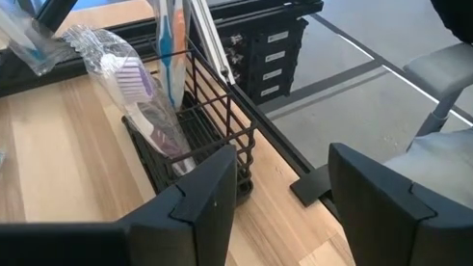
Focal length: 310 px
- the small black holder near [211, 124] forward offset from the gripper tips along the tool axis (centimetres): 22
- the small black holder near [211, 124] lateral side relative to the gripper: left
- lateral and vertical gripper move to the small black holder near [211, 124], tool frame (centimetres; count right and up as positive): [-6, -10]
